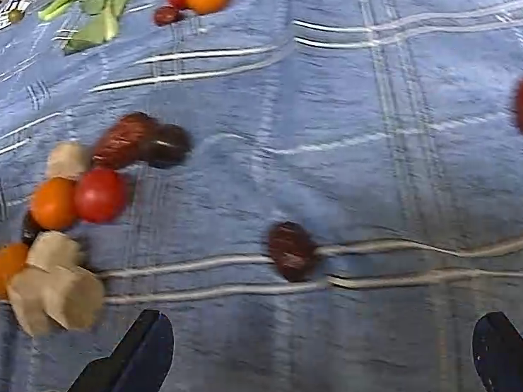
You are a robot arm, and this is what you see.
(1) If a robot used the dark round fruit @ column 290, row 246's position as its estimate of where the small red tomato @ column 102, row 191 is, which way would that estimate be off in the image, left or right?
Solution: Right
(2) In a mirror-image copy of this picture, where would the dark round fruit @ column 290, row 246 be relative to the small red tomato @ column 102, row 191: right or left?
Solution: Left
